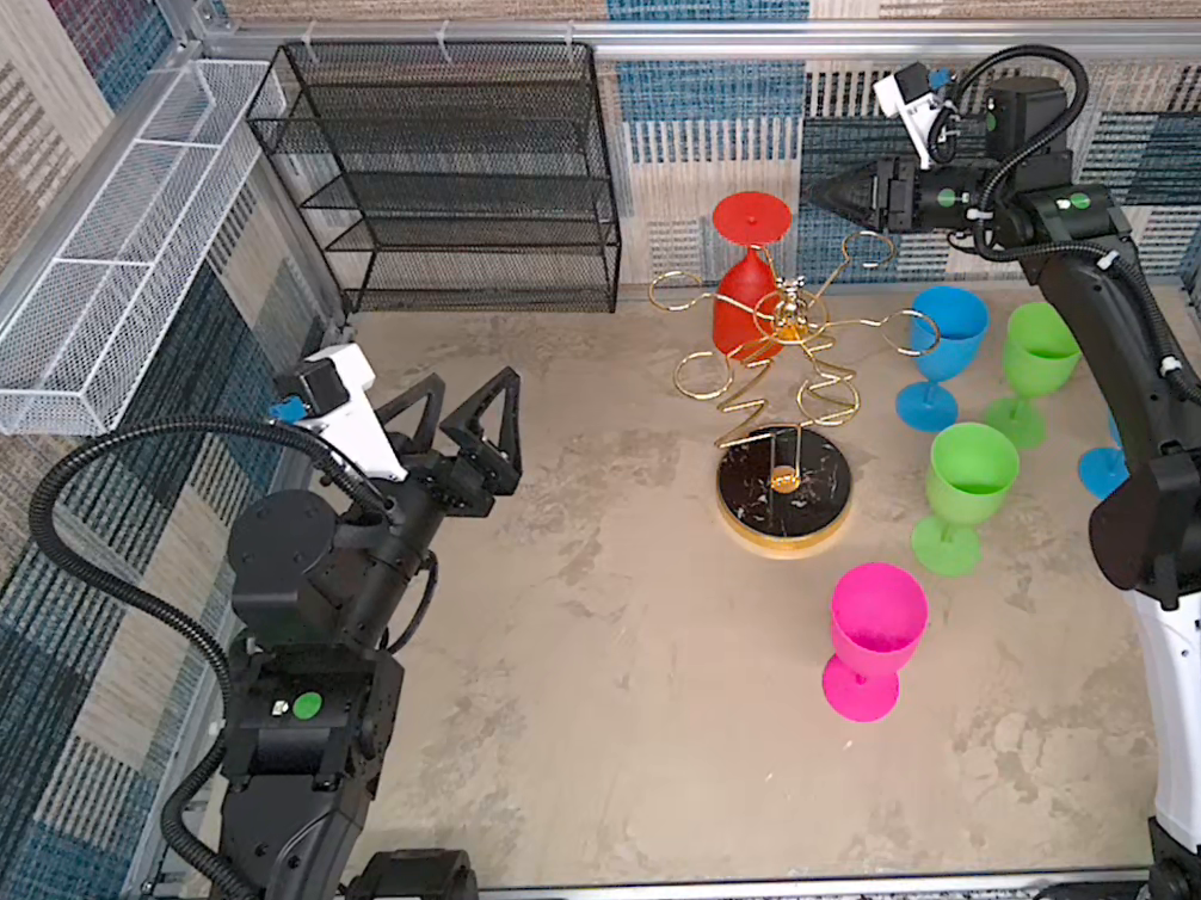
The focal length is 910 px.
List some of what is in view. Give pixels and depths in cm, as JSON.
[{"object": "magenta wine glass", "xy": [879, 610], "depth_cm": 79.6}, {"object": "black mesh shelf rack", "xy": [464, 172], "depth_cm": 111.5}, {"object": "white wire basket", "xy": [79, 350], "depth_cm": 72.2}]
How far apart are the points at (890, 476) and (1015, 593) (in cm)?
18.4
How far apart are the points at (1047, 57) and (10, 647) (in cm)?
95.9
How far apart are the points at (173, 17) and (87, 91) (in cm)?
14.9
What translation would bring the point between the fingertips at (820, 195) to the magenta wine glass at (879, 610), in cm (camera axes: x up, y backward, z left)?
-37.7, 6.0, -4.6
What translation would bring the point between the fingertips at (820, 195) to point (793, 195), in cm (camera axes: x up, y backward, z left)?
0.7, -3.2, 2.4
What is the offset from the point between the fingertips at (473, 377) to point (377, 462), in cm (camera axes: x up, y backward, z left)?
-5.4, 9.0, 3.5
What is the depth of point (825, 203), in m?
0.82
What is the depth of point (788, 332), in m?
0.80
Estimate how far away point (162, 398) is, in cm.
90.0
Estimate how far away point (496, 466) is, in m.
0.60
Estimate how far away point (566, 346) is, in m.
1.18
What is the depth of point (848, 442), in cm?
106.6
